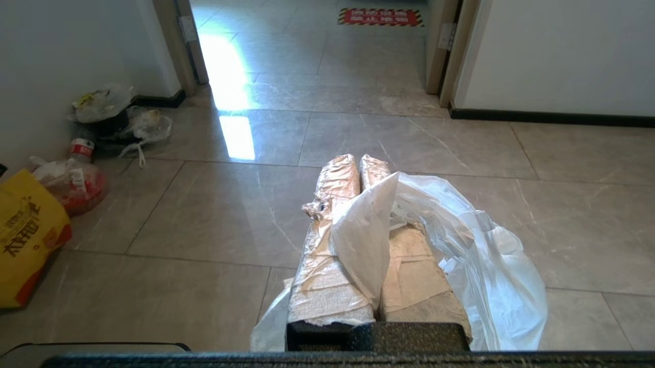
how far away is the spot at pixel column 98, row 207 from the spot at pixel column 243, row 101
Give it in cm. A rough figure will do.
=> 74 centimetres
How far into the scene is the spot at pixel column 201, row 222, counting from the camera (cm)? A rough figure will do.
=> 98 centimetres
Distance between the spot at pixel column 367, row 72 and the spot at pixel column 113, row 318 please
Give it in cm. A rough figure will do.
=> 150 centimetres
